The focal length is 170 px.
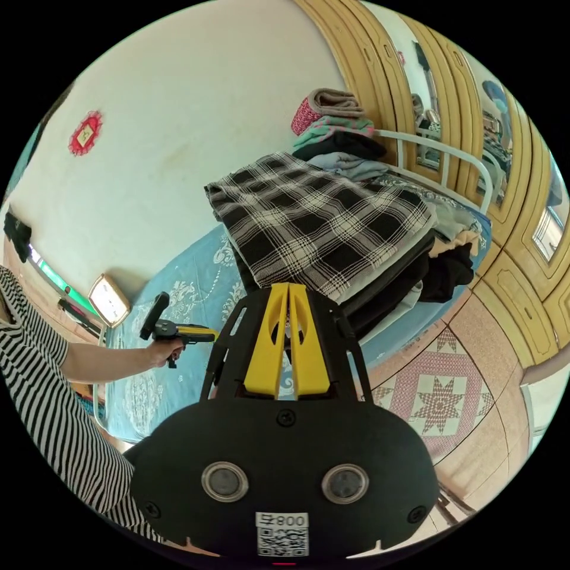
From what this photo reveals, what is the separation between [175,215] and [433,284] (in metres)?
1.289

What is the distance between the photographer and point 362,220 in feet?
0.761

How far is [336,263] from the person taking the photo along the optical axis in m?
0.220

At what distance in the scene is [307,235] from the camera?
0.240m

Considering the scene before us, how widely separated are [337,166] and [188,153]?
815 mm

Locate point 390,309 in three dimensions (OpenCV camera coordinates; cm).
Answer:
(24.8, 4.4, 35.3)

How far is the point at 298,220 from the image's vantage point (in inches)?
10.11

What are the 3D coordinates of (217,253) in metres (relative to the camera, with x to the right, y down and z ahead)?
(-0.372, -0.199, 0.839)

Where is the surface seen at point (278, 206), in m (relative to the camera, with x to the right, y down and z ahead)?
(-0.015, -0.152, 0.281)

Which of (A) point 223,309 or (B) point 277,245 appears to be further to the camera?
(A) point 223,309

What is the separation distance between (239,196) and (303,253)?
0.683ft

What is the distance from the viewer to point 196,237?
1008 mm

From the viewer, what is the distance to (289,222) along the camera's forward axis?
0.257 meters

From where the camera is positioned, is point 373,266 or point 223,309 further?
point 223,309

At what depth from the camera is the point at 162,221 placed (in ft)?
2.768

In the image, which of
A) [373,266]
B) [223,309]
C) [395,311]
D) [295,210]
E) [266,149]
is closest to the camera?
[373,266]

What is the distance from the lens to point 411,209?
20.6cm

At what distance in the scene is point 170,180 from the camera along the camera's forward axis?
71.2 centimetres

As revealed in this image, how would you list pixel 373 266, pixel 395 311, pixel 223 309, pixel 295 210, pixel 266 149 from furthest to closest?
pixel 266 149
pixel 223 309
pixel 395 311
pixel 295 210
pixel 373 266

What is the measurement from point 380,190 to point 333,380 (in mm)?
322

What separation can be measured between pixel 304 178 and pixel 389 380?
3.329 feet

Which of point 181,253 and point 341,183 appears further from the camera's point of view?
point 181,253

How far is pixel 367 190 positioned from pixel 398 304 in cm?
27.2
